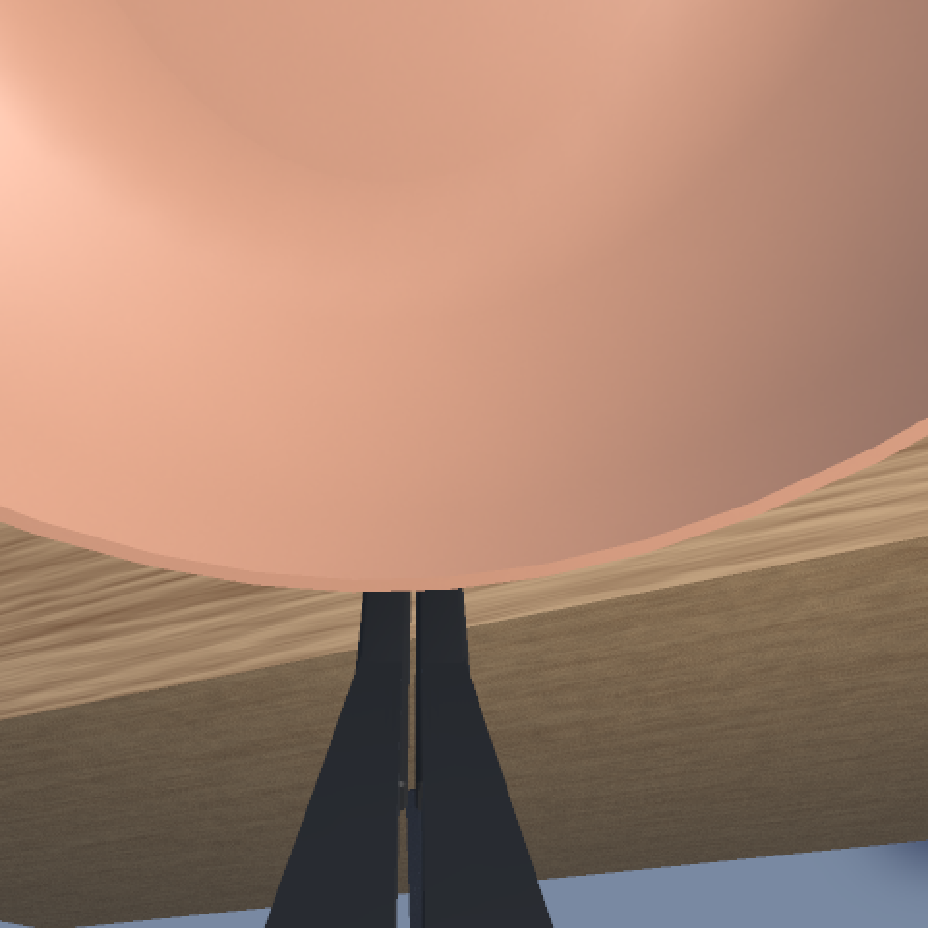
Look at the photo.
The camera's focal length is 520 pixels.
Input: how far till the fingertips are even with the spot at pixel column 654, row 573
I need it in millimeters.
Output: 23 mm
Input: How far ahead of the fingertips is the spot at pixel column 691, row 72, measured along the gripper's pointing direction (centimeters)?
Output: 1.4 cm
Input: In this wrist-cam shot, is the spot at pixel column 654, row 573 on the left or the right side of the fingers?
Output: Right
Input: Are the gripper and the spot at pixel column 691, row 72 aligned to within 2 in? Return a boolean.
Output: False
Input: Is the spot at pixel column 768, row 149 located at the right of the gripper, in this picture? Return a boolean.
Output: True
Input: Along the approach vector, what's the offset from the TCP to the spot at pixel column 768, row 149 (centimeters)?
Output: 0.8 cm
